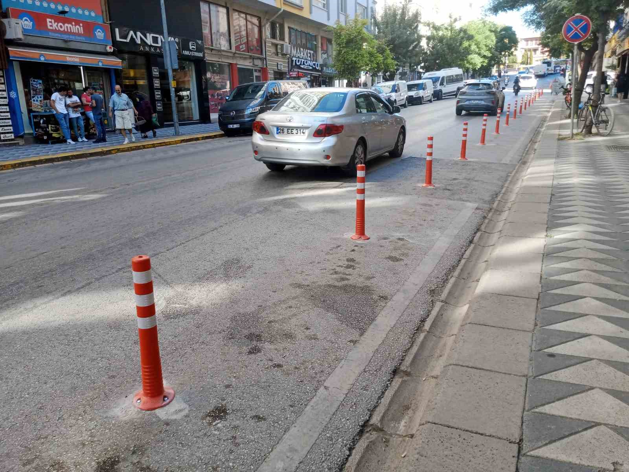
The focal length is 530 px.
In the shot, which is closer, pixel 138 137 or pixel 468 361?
pixel 468 361

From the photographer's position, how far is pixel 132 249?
18.3 feet

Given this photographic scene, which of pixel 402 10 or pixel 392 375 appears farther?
pixel 402 10

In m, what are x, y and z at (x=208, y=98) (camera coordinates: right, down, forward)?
(-5.34, -6.93, 26.78)

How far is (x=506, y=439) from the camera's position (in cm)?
249

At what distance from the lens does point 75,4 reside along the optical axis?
18.4 m

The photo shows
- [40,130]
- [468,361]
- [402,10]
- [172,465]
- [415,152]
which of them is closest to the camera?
[172,465]

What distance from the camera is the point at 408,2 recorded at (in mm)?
56719

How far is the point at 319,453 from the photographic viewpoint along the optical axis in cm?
251

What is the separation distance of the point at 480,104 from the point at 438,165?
1625 centimetres

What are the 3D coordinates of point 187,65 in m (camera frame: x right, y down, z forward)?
(-6.16, -8.26, 25.75)

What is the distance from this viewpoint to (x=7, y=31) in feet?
51.7

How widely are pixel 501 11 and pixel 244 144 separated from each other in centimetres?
1387

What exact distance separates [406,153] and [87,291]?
989 centimetres

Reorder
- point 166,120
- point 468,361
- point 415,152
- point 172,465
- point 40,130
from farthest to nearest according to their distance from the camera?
point 166,120 → point 40,130 → point 415,152 → point 468,361 → point 172,465

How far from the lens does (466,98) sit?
2609cm

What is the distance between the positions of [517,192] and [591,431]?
6661 mm

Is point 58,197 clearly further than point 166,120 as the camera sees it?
No

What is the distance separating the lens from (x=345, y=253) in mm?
5523

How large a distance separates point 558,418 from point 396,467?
0.87m

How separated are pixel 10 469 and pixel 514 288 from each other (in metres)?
3.69

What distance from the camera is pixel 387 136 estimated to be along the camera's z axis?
11102 mm

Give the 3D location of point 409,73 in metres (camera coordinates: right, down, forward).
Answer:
(11.52, -19.59, 64.19)
